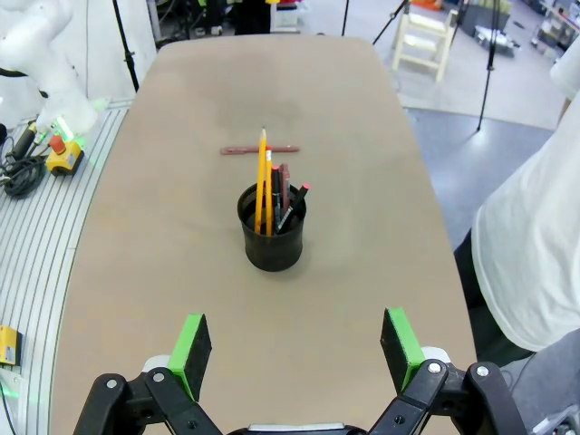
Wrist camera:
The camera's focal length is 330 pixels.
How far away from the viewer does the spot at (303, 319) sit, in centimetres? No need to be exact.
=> 42 centimetres
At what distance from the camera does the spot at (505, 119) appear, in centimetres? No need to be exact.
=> 220 centimetres
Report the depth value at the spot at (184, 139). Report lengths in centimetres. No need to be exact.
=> 59 centimetres
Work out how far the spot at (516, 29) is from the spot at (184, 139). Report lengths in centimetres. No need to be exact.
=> 571 centimetres
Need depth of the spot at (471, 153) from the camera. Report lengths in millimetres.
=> 1964 millimetres
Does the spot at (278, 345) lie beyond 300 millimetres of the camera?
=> yes
